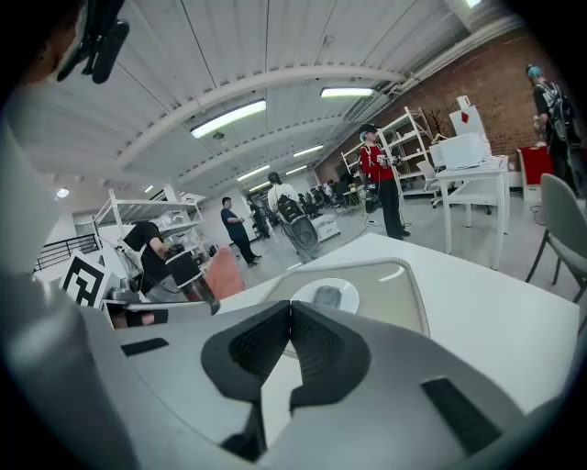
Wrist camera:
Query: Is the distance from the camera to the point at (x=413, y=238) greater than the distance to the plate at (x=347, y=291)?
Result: Yep
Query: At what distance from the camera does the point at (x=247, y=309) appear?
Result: 8.6 centimeters
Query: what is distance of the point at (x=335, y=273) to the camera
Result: 36.4 centimeters
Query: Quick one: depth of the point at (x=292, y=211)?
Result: 194.8 centimeters
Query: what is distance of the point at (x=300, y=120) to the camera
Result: 310.7 centimeters
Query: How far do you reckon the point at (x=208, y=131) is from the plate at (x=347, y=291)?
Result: 262.8 centimeters
